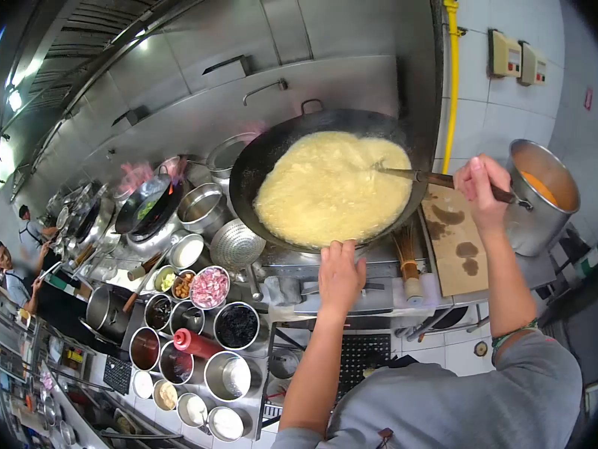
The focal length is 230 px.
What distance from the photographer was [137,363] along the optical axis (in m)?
0.599

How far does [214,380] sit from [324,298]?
0.462 meters

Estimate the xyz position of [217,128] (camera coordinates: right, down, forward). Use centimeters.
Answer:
(-48.4, -57.0, 122.9)

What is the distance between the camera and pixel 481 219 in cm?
23.8

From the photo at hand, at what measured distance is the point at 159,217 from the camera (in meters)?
1.097

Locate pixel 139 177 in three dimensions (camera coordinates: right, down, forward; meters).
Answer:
(-1.186, -0.351, 1.386)

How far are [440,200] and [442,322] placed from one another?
34.64 inches

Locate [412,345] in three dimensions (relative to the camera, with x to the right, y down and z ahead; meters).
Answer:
(0.756, 0.794, 1.237)

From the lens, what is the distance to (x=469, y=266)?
2.003 feet

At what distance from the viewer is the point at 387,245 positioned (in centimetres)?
77.2

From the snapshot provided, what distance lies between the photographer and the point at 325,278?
1.447 feet

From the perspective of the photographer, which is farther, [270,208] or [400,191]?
[270,208]

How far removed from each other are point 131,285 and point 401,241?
129.0cm

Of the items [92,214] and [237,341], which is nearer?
[237,341]

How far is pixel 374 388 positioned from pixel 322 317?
174 millimetres

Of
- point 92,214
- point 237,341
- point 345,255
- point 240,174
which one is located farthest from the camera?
point 92,214

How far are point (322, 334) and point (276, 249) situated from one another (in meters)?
0.579

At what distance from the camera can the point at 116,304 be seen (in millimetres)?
1194

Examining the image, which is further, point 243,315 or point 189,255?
point 189,255

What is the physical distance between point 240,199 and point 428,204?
721 millimetres

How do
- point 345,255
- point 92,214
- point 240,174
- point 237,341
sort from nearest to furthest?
point 345,255 → point 237,341 → point 240,174 → point 92,214

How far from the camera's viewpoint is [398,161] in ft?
2.415

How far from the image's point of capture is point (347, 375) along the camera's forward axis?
48.01 inches
